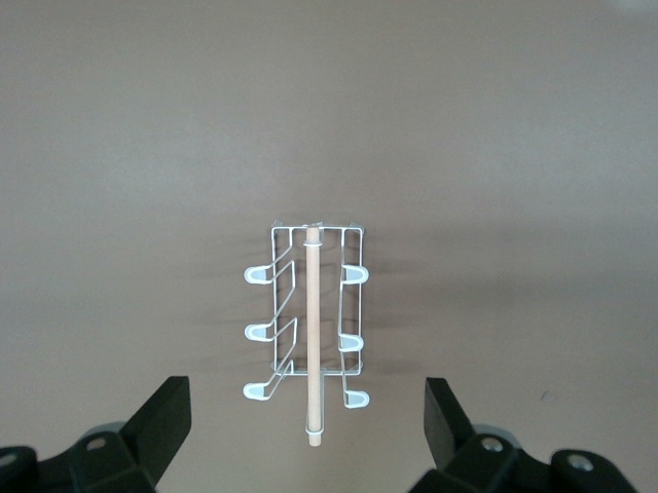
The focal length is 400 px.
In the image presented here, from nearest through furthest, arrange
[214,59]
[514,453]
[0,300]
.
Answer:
[514,453]
[214,59]
[0,300]

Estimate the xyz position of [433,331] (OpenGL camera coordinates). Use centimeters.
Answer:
(15.6, -12.4, -61.4)

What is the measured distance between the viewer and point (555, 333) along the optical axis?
0.61 metres

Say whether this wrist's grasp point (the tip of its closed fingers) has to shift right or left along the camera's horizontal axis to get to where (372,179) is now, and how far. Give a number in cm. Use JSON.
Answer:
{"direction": "right", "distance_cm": 6.9}

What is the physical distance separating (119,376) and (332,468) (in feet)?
1.22

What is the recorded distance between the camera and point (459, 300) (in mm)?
607

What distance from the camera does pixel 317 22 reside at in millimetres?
549

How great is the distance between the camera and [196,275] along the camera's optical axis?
1.968ft

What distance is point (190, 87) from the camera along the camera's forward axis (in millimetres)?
561

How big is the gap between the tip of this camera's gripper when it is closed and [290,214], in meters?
0.44

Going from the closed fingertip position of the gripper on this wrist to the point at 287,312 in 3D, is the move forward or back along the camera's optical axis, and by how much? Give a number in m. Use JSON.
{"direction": "forward", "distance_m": 0.445}

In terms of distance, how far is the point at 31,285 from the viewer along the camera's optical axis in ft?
1.97

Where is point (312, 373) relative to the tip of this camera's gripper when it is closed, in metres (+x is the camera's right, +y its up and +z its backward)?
(-0.012, -0.073, -0.274)

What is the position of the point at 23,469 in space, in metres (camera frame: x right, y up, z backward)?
(-0.074, -0.052, -0.094)

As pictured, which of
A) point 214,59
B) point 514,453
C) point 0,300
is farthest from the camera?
point 0,300

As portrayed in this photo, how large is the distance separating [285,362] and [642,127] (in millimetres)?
631

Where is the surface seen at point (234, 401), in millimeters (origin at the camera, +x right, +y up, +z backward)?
(-154, -238, -629)

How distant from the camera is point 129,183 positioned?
1.903 feet

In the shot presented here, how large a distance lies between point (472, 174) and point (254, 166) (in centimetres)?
31.7

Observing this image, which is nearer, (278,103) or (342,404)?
(278,103)

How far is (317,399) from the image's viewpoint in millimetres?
443

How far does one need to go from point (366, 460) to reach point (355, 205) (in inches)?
16.23

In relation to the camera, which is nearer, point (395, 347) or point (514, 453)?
point (514, 453)

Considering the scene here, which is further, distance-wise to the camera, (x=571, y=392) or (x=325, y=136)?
(x=571, y=392)

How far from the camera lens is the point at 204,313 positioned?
0.61 metres

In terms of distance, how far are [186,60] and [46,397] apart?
0.56 metres

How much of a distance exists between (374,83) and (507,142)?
0.21 metres
